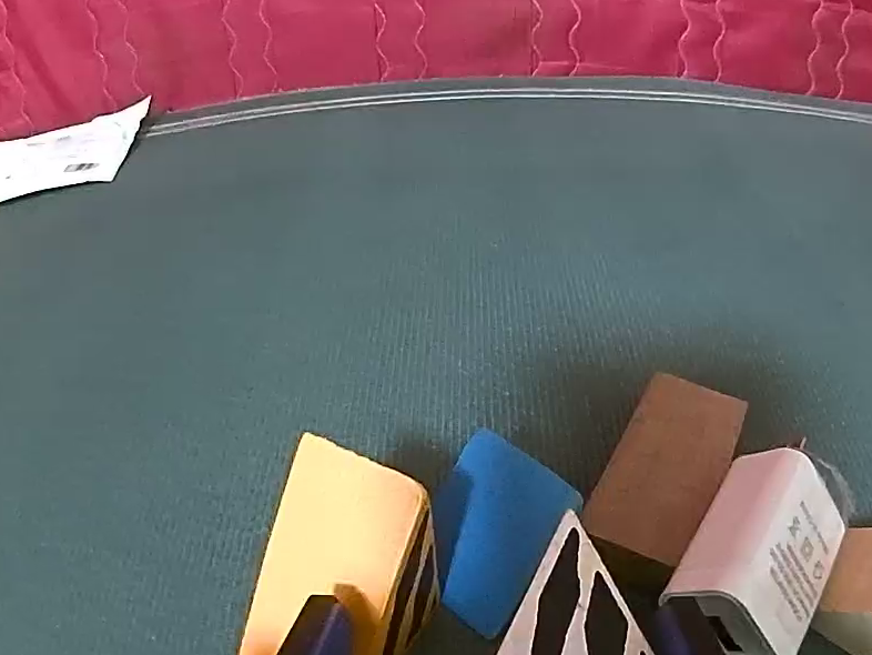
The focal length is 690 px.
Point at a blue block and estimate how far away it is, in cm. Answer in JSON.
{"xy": [504, 541], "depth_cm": 14.6}
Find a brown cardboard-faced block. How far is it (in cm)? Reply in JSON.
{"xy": [670, 463], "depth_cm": 16.1}
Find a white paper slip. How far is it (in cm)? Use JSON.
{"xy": [43, 174], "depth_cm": 31.8}
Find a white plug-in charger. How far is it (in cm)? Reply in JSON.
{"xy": [764, 563], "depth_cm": 12.4}
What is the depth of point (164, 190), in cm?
30.1
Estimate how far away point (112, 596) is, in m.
0.148
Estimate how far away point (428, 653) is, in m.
0.143
